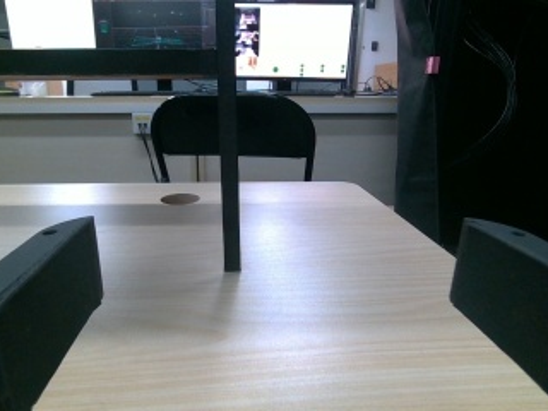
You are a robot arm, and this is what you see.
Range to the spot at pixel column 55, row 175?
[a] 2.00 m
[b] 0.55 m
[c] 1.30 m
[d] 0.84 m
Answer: c
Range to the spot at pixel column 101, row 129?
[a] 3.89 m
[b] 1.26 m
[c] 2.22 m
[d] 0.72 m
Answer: b
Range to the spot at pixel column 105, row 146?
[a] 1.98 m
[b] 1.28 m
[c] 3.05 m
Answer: b
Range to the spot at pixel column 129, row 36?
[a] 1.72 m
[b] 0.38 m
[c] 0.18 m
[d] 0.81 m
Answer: a
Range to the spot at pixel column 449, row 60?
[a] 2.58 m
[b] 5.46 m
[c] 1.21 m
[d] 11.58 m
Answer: c
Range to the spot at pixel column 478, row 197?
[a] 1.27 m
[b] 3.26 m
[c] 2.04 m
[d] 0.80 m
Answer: a
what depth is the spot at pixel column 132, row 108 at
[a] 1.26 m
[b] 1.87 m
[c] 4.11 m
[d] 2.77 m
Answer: a
